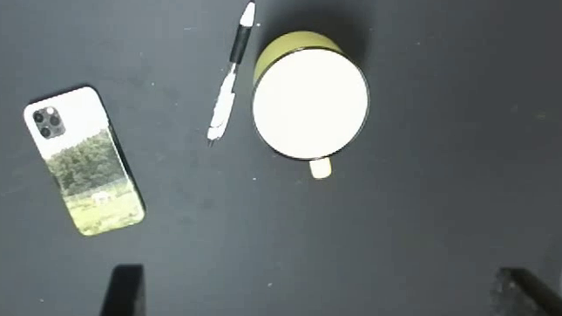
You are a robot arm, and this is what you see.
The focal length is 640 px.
1. Does moving the squat yellow ceramic mug rightward, as the camera sees it, eat into the gap between it and the phone?
No.
2. To move the phone off the picture by the shortest route, should it be slid right or left?
Left.
